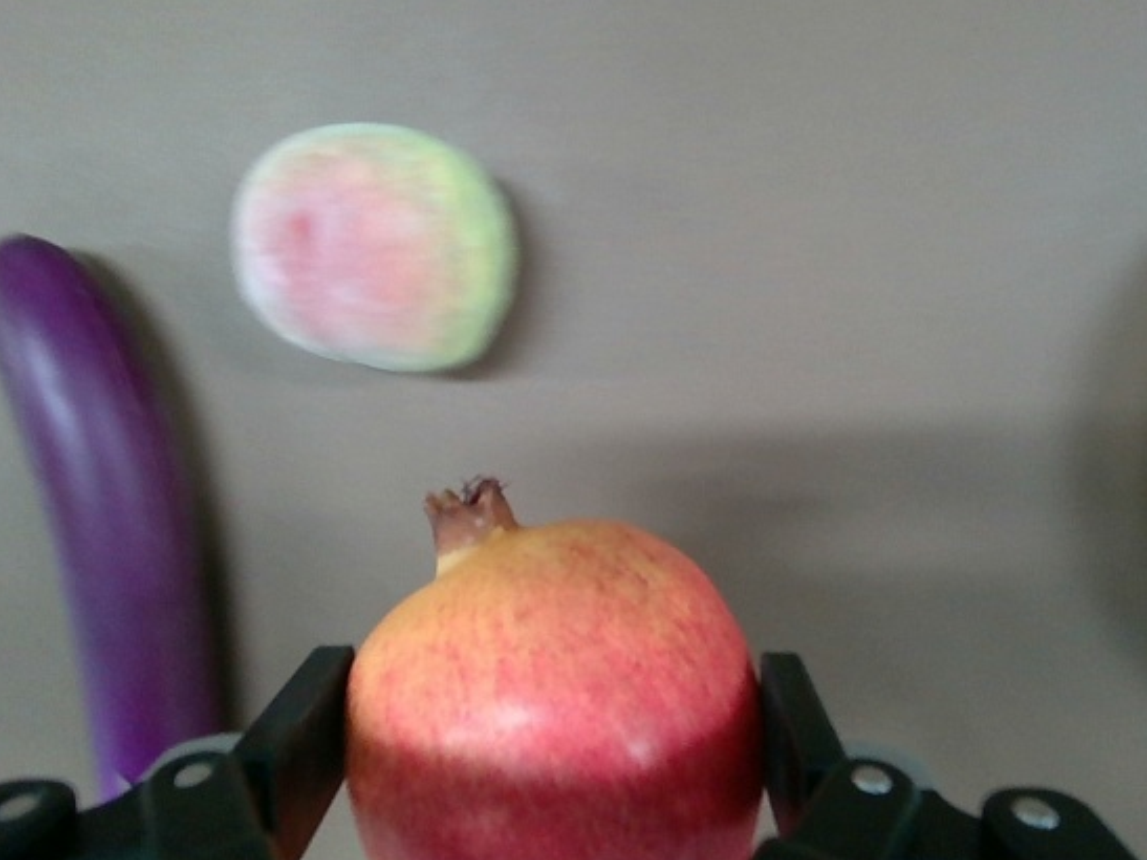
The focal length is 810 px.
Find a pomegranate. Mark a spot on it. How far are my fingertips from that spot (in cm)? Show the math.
Where the fingertips would meet: at (564, 678), depth ~ 16.4 cm
Pomegranate: at (554, 710), depth ~ 11.8 cm
Forward = object depth - fingertip depth = 11.8 - 16.4 = -4.6 cm
Right of the fingertips ~ 0.2 cm
Down from the fingertips ~ -1.2 cm
Total distance = sqrt(forward**2 + right**2 + down**2) = sqrt((-4.6)**2 + 0.2**2 + (-1.2)**2) = 4.8 cm
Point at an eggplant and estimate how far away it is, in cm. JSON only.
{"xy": [89, 405], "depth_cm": 24.4}
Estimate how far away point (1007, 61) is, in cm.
27.0
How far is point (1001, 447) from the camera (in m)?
0.278
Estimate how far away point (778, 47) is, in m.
0.271
